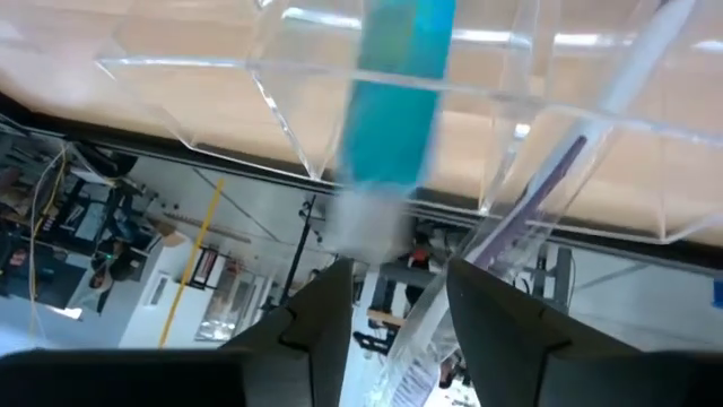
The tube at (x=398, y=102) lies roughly 5.6 centimeters from the fingertips.
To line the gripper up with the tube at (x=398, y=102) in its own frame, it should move 0.1 centimeters right and 4.6 centimeters up.
